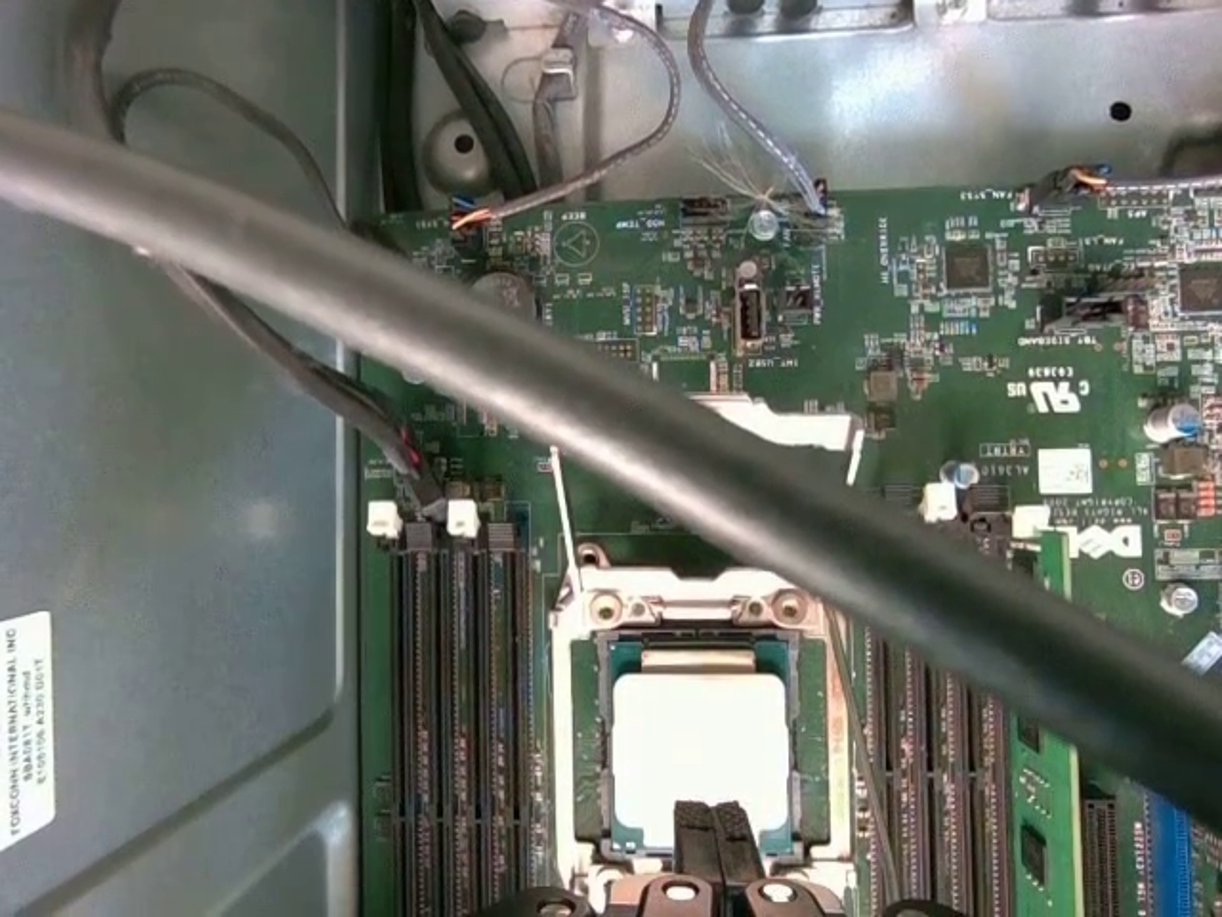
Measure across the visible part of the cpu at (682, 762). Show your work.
Actual span: about 4.4 cm
Endpoints: (611, 762), (789, 762)
Span in the image = 789 - 611 = 178 px
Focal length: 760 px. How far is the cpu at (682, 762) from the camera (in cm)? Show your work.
Distance = focal length * actual span / span in the image = 760 * 4.4 / 178 = 18.8 cm
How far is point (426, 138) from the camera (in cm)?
22.2
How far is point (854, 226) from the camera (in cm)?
19.8
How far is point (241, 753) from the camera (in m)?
0.152
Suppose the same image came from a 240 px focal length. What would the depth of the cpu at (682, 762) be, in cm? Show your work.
Distance = focal length * actual span / span in the image = 240 * 4.4 / 178 = 5.9 cm
